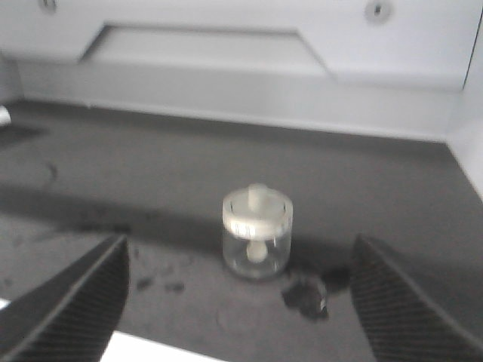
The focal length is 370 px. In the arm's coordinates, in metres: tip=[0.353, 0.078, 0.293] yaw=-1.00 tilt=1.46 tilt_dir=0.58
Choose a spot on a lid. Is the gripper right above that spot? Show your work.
Lid: pixel (257, 211)
Where the gripper would land: below the picture
Offset right in the picture ≈ 0.019 m
Offset up in the picture ≈ 0.247 m
Picture right, in the arm's axes = (cos(yaw), sin(yaw)) = (cos(-1.00), sin(-1.00)) = (0.540, -0.841)
Picture up, in the arm's axes = (-sin(yaw), cos(yaw)) = (0.841, 0.540)
Move = offset right * picture right + offset up * picture up = 0.019 * (0.540, -0.841) + 0.247 * (0.841, 0.540) = (0.218, 0.117) m
New position = tip + move = (0.353, 0.078) + (0.218, 0.117) = (0.571, 0.195) m
Distance to move = sqrt(0.218^2 + 0.117^2) = 0.247 m
Lined up (within 0.02 m)? 0.247 >= 0.02, so no
